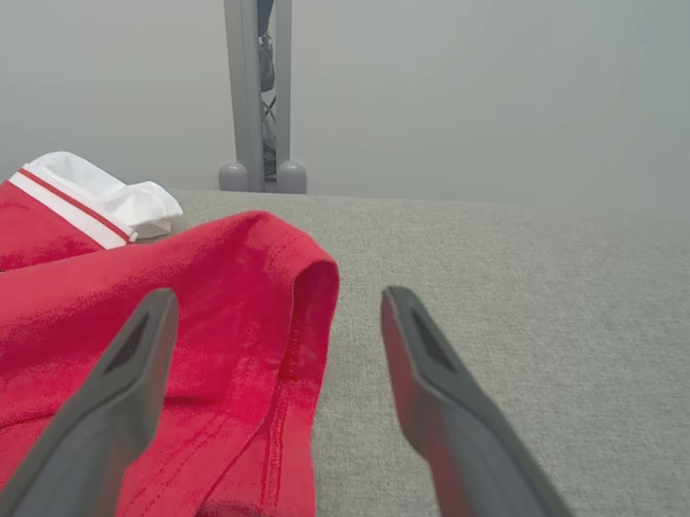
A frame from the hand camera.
What depth does the camera see point <73, 321> at in inches? Round it. 6 in
Taking depth into account, what's the distance between point <73, 321> and point <571, 61> in inches? Round it. 22 in
Along the viewing direction, how far away is point <303, 206> in inches? Round it. 14 in
Quick one: depth of point <343, 319> in inches? Round it. 10 in
Estimate depth: point <527, 336>. (in inches) Round it. 11 in
Distance between point <527, 336> and point <343, 319> please
(in inches) Round it. 4 in
